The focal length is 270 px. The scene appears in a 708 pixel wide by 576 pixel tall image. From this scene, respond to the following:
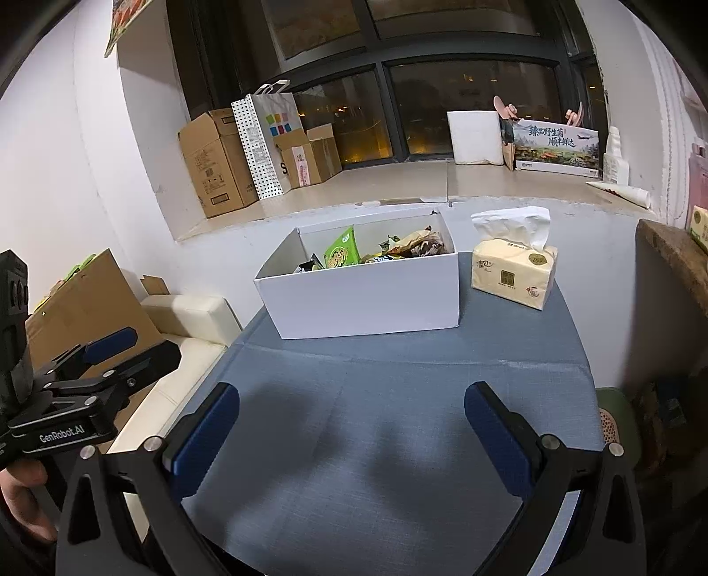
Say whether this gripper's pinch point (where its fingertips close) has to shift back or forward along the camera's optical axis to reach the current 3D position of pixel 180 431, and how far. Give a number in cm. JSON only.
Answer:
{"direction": "back", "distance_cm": 5.7}

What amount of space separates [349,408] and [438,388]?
10.9cm

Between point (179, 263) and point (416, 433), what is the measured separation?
3.340 ft

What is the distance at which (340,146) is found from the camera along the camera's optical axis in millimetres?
994

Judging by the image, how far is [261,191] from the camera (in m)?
0.891

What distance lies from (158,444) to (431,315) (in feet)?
1.159

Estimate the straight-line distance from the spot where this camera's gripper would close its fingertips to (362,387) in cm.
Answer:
21.4

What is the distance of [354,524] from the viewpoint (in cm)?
19.8

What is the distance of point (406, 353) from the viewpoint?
360 millimetres

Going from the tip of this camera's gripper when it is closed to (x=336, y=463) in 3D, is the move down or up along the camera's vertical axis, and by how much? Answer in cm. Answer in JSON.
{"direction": "down", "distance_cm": 13.0}

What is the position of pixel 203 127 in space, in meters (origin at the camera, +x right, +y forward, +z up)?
(-0.501, 0.689, 0.617)

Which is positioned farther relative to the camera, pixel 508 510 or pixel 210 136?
pixel 210 136

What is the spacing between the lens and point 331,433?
11.35 inches

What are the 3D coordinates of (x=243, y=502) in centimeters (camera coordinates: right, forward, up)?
(-11.7, 22.9, -21.7)

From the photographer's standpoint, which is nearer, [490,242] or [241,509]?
[241,509]

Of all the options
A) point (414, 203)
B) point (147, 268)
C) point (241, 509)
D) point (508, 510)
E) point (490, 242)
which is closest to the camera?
point (508, 510)

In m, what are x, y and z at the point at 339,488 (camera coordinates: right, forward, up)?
(-0.010, 0.232, -0.184)

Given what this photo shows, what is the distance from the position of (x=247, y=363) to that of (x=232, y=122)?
839 mm

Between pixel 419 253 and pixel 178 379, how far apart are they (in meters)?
0.876

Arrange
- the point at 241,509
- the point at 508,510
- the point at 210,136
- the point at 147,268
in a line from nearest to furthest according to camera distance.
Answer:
the point at 508,510 < the point at 241,509 < the point at 210,136 < the point at 147,268

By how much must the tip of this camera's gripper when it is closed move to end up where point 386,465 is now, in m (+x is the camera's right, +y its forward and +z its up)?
(0.037, 0.114, -0.125)

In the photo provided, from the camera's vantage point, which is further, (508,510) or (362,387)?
(362,387)

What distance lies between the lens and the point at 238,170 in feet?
2.661

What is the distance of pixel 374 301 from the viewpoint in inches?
14.43

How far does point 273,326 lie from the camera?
1.582ft

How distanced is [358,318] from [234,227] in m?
0.521

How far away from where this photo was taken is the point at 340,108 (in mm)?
885
